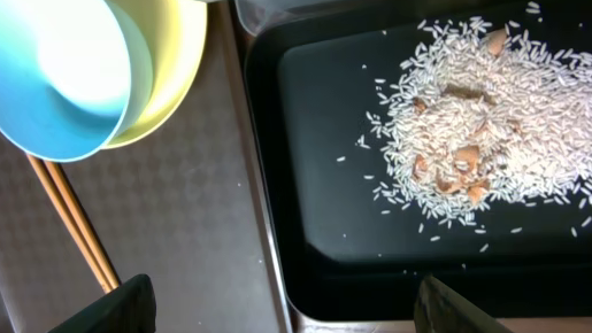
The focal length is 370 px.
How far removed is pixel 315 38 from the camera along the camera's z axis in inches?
9.47

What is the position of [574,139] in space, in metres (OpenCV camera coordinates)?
(0.165, -0.016, 0.227)

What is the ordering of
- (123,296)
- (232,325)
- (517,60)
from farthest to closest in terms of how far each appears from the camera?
(232,325), (517,60), (123,296)

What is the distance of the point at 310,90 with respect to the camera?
0.827 ft

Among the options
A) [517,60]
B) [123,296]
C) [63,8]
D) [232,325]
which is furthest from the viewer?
[232,325]

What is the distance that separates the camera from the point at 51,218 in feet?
1.031

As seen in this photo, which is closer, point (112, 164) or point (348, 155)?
point (348, 155)

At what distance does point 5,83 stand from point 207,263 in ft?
0.639

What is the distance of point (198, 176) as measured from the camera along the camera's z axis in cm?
28.1

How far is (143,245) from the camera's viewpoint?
11.95 inches

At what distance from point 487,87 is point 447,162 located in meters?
0.050

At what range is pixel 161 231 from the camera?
297mm

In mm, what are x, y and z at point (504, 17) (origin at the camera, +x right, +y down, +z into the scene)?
(121, -87, 223)

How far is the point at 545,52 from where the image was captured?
0.730 ft

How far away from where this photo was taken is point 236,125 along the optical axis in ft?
0.874

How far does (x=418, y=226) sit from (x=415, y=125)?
7.0 centimetres

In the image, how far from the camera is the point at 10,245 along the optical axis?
0.329 m

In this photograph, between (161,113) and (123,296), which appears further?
(161,113)

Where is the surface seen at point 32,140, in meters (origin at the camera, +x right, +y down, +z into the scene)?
(-0.183, -0.018, 0.250)

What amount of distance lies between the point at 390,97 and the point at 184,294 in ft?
0.740

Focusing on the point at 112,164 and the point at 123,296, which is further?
the point at 112,164

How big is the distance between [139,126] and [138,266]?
4.83 inches

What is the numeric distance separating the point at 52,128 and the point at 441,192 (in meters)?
0.280
